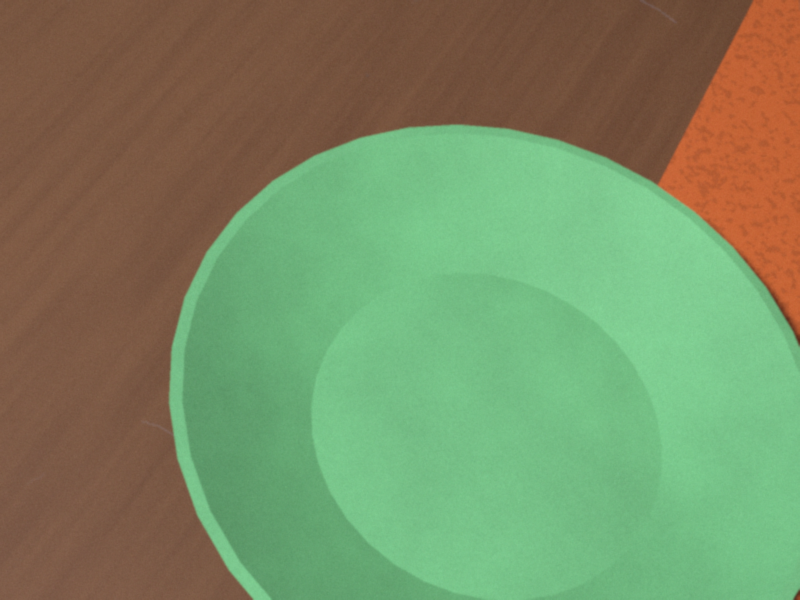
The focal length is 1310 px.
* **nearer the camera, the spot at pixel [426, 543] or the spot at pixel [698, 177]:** the spot at pixel [426, 543]
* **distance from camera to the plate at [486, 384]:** 0.347 metres
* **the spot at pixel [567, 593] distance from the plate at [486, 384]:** 0.059 metres
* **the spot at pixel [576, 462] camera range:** 0.339 metres
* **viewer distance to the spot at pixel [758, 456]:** 0.336 metres
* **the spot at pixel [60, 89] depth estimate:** 0.378 metres
